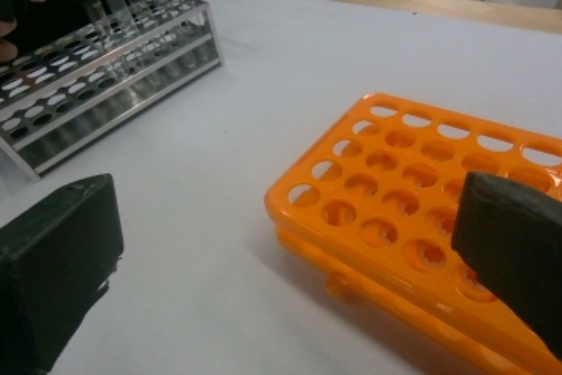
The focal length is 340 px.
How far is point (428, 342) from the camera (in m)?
0.172
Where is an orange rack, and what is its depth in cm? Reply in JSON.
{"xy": [362, 200], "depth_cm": 17.8}
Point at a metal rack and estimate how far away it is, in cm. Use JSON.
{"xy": [149, 52], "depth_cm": 35.0}
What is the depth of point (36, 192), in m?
0.313
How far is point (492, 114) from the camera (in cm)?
27.3
